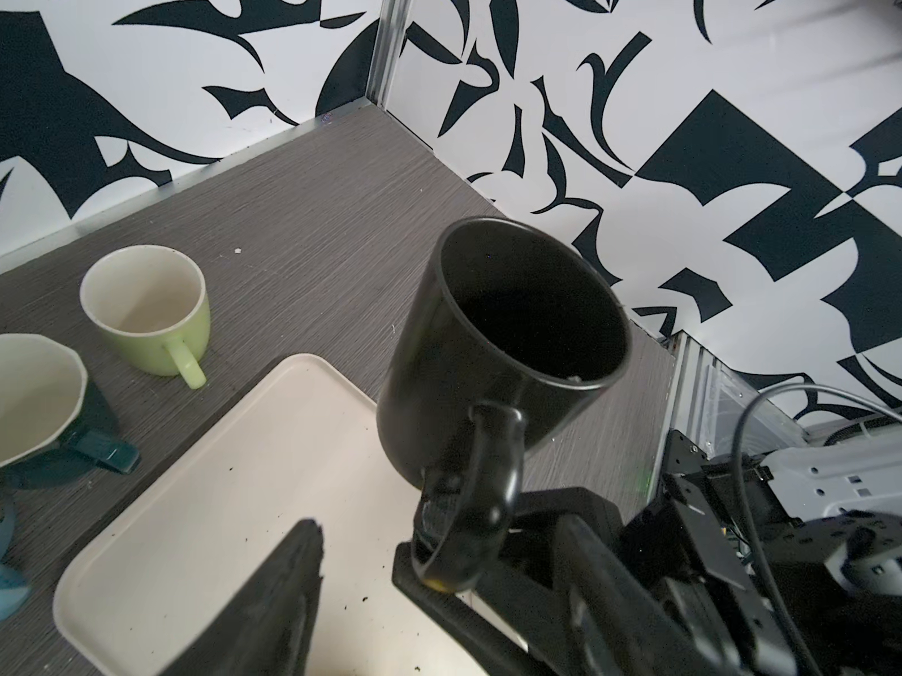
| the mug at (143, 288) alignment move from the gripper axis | Left by 25.9 centimeters and down by 3.8 centimeters |
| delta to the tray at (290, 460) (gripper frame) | Left by 14.0 centimeters, down by 19.5 centimeters and forward by 22.2 centimeters |
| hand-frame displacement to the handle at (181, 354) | Left by 20.0 centimeters, down by 6.8 centimeters and forward by 20.2 centimeters |
